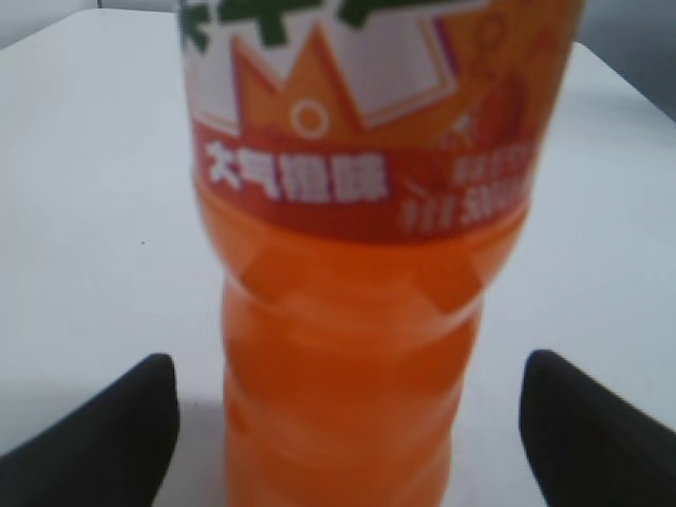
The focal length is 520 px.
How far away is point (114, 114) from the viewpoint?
0.331 meters

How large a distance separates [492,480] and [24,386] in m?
0.147

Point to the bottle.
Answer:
[355, 317]

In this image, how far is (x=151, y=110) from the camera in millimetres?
339

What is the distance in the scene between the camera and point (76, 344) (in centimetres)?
18.1

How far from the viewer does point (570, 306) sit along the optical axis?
21.1 cm

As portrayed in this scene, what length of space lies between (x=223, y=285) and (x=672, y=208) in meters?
0.237

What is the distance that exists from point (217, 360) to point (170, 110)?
0.215 meters

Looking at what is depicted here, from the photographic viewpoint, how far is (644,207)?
27.8 centimetres

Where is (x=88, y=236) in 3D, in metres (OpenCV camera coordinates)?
(-0.110, 0.000, 0.230)

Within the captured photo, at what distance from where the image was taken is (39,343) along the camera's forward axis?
0.182 m

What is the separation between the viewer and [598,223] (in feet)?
0.863

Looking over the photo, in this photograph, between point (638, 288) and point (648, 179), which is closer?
point (638, 288)

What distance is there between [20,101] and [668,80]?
0.737 meters

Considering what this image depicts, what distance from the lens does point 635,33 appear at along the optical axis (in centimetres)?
65.2

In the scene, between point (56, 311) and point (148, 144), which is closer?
point (56, 311)

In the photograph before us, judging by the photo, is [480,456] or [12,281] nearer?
[480,456]

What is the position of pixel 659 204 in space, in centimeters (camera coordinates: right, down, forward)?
(17.3, -1.7, 28.2)
